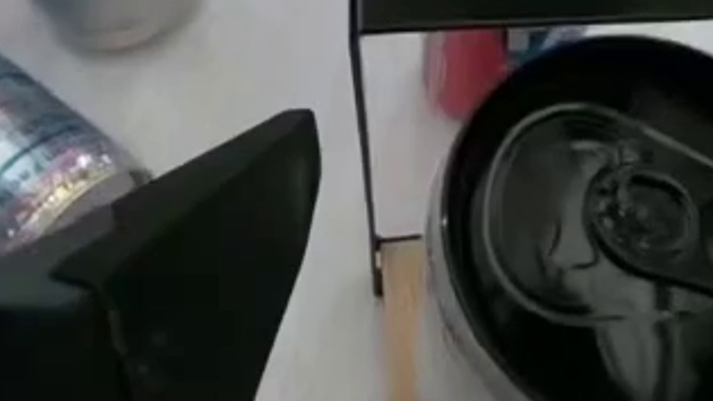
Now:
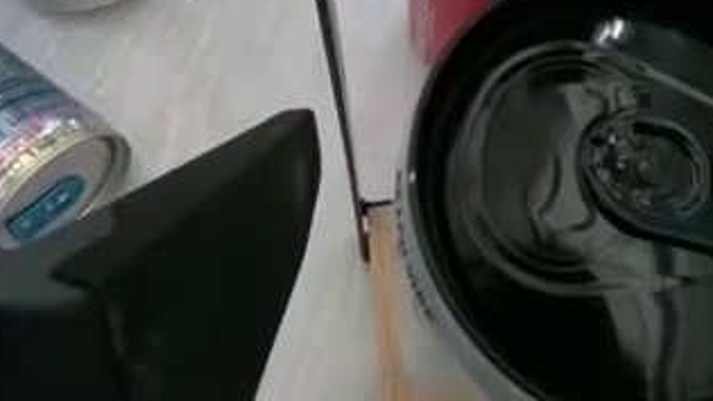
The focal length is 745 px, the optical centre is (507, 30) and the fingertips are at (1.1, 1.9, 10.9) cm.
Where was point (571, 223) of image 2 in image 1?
[576, 262]
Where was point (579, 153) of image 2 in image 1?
[586, 201]
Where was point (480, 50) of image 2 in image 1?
[501, 111]
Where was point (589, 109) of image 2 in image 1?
[595, 163]
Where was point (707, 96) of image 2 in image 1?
[699, 154]
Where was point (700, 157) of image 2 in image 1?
[691, 208]
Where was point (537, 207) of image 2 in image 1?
[547, 248]
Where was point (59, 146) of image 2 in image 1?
[92, 180]
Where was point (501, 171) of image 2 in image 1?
[516, 215]
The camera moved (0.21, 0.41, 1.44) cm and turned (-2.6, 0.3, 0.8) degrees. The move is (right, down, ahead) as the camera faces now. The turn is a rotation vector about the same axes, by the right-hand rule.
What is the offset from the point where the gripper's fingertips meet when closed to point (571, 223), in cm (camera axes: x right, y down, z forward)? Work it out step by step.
Same point in image 1: (576, 262)
Lens distortion: small
Corrected for the turn = (576, 262) rotated by (2.6, -0.3, -0.8) degrees = (574, 224)
Shift in x = 574 - 571 = 3 px, too small to triangulate
Depth by eye ≈ 8.9 cm
Right of the camera = (x - centre x) · depth / focal length = (571 - 507) · 8.9 / 745 = 0.8 cm
Down from the camera = (y - centre y) · depth / focal length = (223 - 30) · 8.9 / 745 = 2.3 cm
Offset = (right, down, depth) - fingertips = (0.8, 2.3, 8.9) - (1.1, 1.9, 10.9) = (-0.3, 0.4, -2.0) cm
If I closed now, would that point be between the fingertips? yes
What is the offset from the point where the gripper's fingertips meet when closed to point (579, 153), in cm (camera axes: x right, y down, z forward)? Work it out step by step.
Same point in image 1: (586, 201)
Lens distortion: small
Corrected for the turn = (586, 201) rotated by (2.6, -0.3, -0.8) degrees = (583, 165)
Shift in y = 165 - 153 = 12 px
Pixels from centre = 165 - 30 = 135 px
Depth = (focal length · move down - pixels from centre · move ahead) / shift = (745 · 0.41 - 135 · 1.44) / 12 = (305.45 - 194.4) / 12 = 111.05 / 12 = 9.3 cm
Right of the camera = (x - centre x) · depth / focal length = (579 - 507) · 9.3 / 745 = 0.9 cm
Down from the camera = (y - centre y) · depth / focal length = (153 - 30) · 9.3 / 745 = 1.5 cm
Offset = (right, down, depth) - fingertips = (0.9, 1.5, 9.3) - (1.1, 1.9, 10.9) = (-0.2, -0.4, -1.6) cm
If I closed now, would that point be between the fingertips? yes
